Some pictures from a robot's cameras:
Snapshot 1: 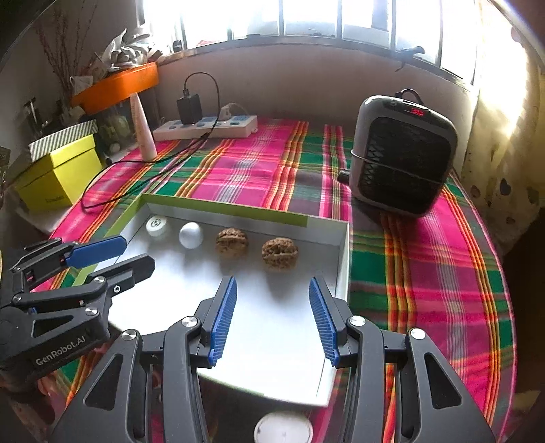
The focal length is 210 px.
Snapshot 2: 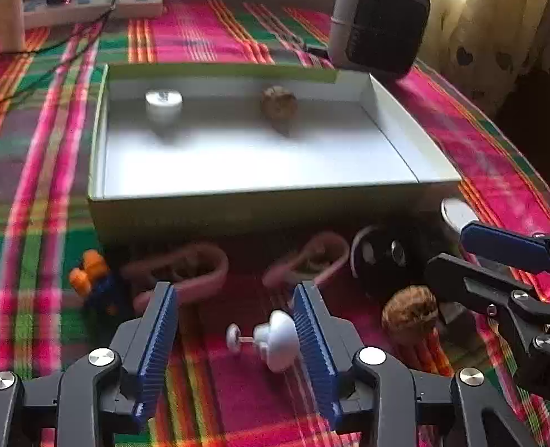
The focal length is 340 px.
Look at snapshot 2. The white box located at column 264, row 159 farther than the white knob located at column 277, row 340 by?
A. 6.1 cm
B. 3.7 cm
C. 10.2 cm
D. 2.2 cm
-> C
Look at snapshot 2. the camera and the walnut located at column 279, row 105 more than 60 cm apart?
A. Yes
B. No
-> B
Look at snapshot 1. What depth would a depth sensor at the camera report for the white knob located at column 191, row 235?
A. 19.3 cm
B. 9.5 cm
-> A
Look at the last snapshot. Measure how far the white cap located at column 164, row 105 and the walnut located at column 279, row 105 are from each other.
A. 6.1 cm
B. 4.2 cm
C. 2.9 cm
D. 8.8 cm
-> D
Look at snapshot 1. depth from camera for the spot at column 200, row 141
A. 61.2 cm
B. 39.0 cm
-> B
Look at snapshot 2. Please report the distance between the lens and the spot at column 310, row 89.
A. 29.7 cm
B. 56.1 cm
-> A
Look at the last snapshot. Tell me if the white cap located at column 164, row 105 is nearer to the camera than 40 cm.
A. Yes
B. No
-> A
